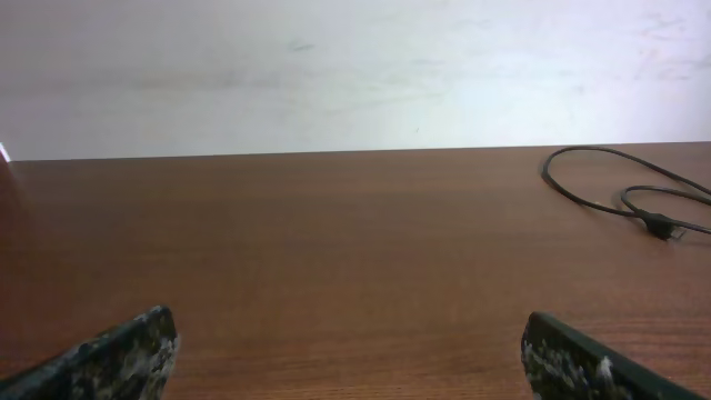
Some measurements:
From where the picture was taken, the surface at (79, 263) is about 0.374 m away.
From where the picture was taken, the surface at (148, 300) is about 0.330 m away.
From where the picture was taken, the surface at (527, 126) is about 0.612 m away.
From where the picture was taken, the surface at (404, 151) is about 0.618 m away.
